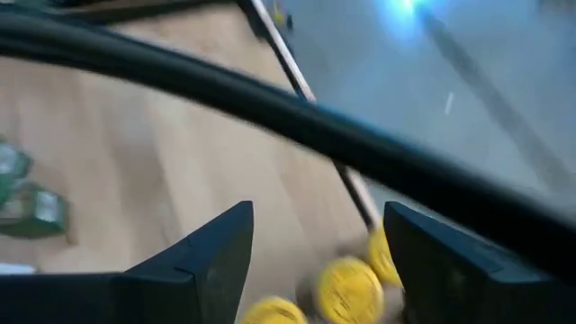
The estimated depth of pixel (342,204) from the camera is 35 cm.
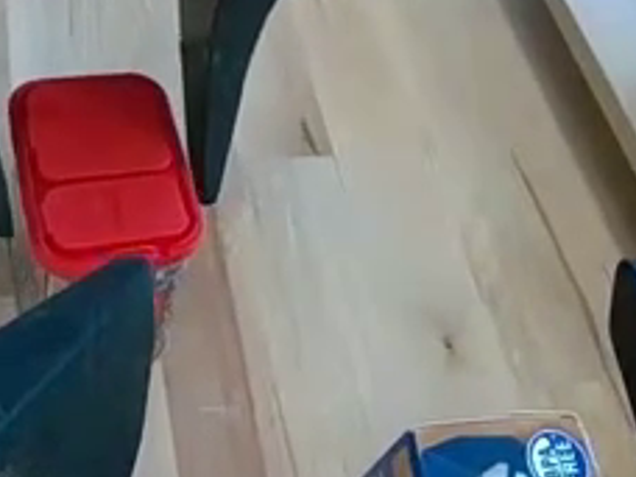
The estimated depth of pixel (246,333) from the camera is 33 cm.
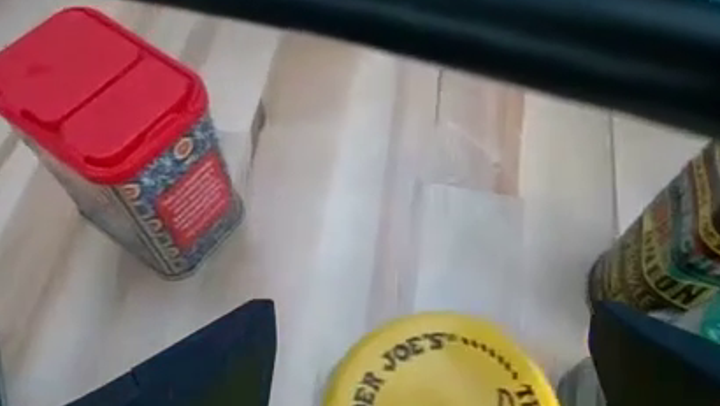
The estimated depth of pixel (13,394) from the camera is 21 cm.
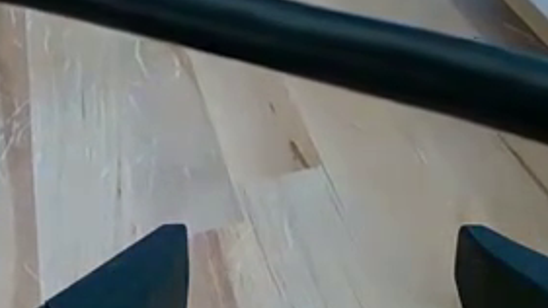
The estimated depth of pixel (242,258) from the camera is 26 cm.
